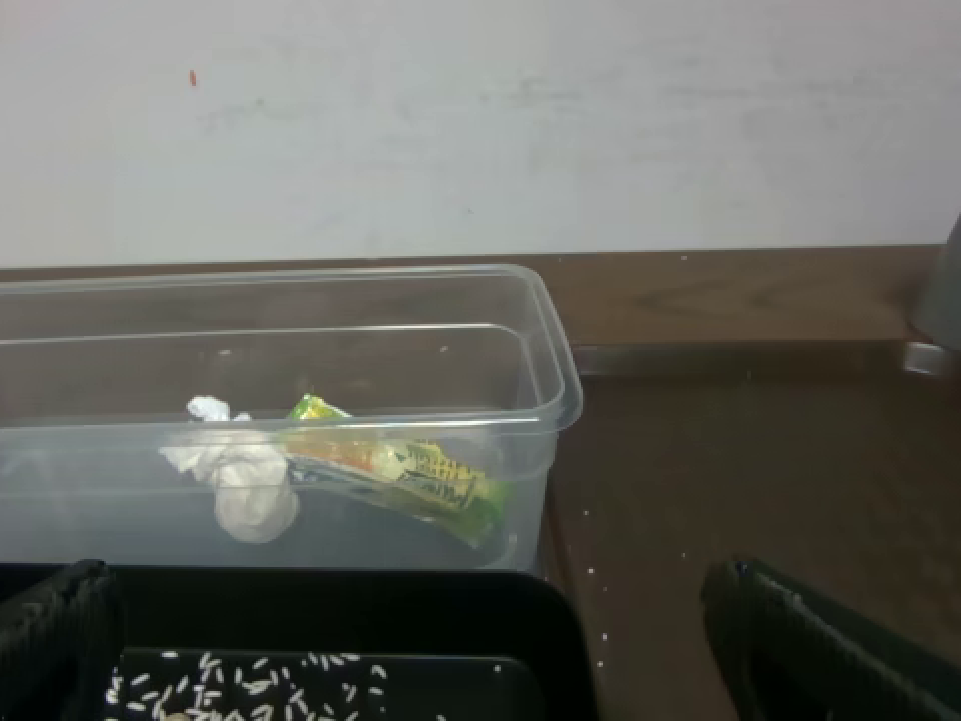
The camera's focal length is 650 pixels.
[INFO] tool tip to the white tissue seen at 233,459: 16 centimeters
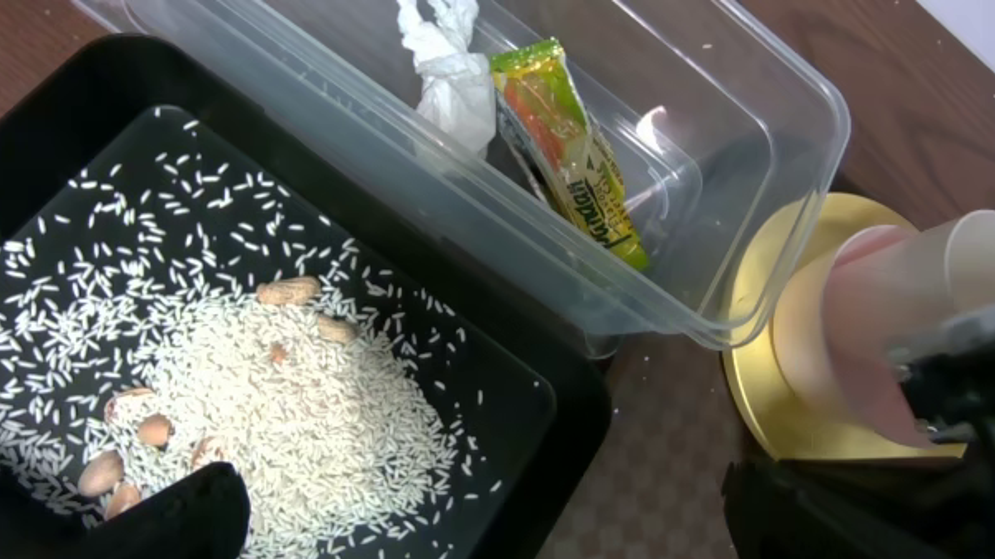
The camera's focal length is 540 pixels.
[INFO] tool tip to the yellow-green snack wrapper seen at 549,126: 22 centimeters
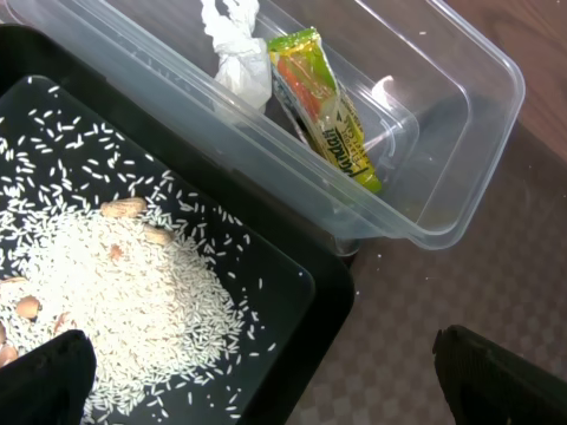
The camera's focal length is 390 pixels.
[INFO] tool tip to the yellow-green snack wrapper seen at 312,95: 22 centimeters
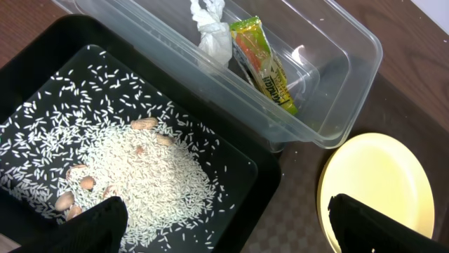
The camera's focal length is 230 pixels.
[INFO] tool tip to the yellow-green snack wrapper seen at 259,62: 22 centimeters
